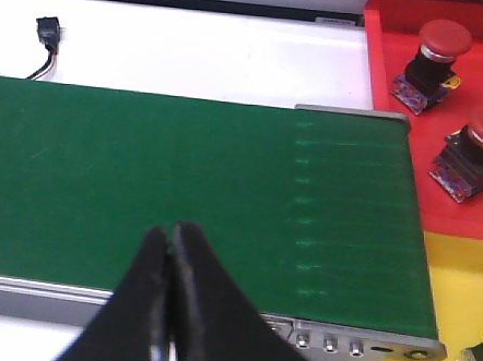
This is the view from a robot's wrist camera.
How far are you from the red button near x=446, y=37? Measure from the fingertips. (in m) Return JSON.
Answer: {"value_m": 0.370}
